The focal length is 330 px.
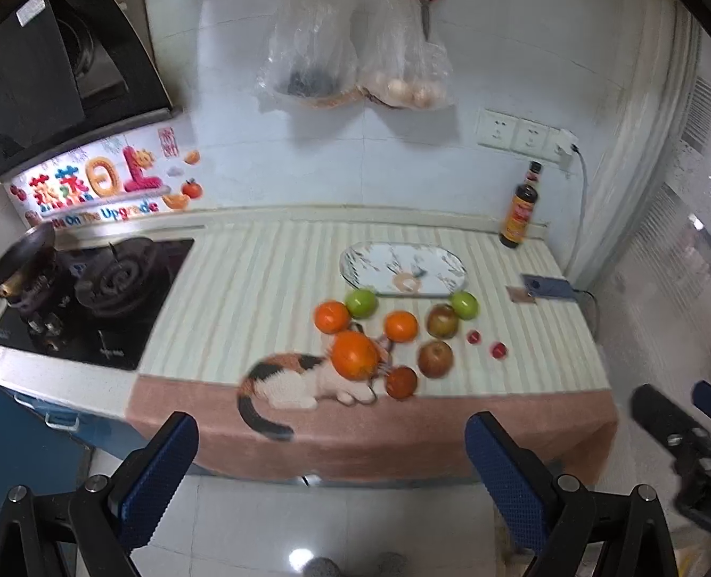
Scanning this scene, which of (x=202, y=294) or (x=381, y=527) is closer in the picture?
(x=202, y=294)

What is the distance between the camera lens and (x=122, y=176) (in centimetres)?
69.5

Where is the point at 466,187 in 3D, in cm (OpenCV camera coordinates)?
(28.3, -25.9, 77.4)

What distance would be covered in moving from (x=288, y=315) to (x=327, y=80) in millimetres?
456

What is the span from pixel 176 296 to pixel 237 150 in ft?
1.210

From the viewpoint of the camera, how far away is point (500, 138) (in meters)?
0.658

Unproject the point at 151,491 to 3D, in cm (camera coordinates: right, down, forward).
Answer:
(-5.9, 5.8, 6.8)

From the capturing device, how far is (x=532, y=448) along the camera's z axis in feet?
1.710

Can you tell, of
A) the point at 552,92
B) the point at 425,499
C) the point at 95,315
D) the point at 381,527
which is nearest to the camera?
the point at 552,92

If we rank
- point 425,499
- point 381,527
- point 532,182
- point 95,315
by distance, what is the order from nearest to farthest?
point 95,315 → point 532,182 → point 381,527 → point 425,499

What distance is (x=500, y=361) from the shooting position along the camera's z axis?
57.7 centimetres

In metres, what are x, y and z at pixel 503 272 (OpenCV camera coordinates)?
(0.364, -0.046, 0.750)

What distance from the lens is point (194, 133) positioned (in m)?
0.643

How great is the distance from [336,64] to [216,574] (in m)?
1.531

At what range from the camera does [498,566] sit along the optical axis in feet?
2.700

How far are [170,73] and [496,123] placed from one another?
2.391ft

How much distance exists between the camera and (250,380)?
528mm

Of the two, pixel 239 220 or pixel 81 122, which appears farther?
pixel 239 220

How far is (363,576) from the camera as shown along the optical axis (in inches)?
32.07

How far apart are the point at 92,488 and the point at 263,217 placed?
82.8cm

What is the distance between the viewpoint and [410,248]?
754mm

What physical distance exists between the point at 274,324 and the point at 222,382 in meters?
0.151

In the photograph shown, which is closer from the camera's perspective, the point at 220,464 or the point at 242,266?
the point at 220,464
